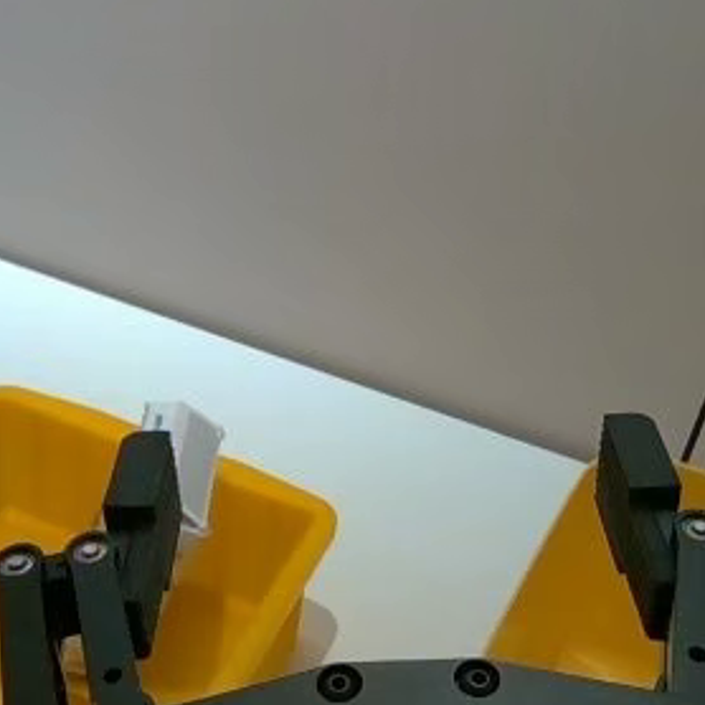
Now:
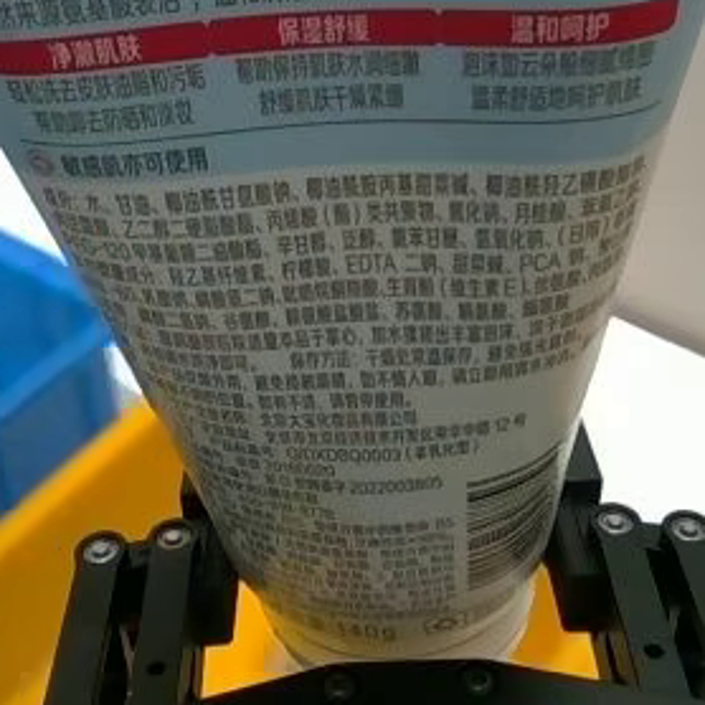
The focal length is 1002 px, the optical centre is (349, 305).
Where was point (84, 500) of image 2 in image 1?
out of view
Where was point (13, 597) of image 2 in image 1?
out of view
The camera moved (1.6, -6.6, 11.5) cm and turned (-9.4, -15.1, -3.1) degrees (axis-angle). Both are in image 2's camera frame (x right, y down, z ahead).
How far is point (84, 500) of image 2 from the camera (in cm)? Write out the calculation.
In image 1: out of view, so can't triangulate
Depth ≈ 35.1 cm
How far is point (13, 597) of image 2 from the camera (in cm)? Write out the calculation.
In image 1: out of view, so can't triangulate
Depth ≈ 33.6 cm
